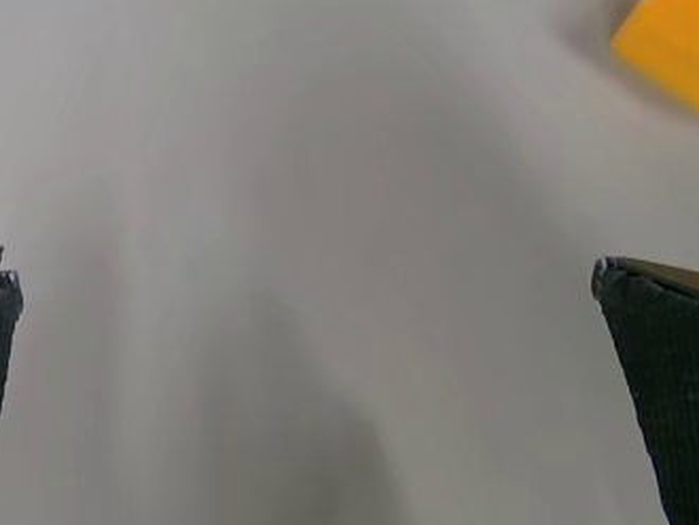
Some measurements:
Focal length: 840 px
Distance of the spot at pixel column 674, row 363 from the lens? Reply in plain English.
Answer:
I'd say 3.6 in.
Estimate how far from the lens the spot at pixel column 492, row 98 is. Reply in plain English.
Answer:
Looks like 7.7 in.
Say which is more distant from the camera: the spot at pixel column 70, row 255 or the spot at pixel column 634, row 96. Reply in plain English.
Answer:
That's the spot at pixel column 634, row 96.
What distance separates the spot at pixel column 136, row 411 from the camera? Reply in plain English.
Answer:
Close to 5.2 in.
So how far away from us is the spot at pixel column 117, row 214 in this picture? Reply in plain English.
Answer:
Somewhere near 6.0 in.
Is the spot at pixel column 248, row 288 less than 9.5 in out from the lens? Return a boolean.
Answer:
True
